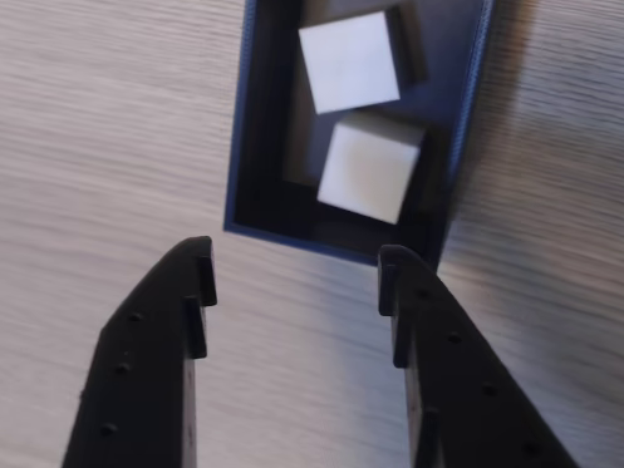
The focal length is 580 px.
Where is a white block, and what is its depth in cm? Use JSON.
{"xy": [374, 151], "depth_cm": 16.2}
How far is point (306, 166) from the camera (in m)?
0.187
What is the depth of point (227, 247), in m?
0.200
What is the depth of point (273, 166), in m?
0.185
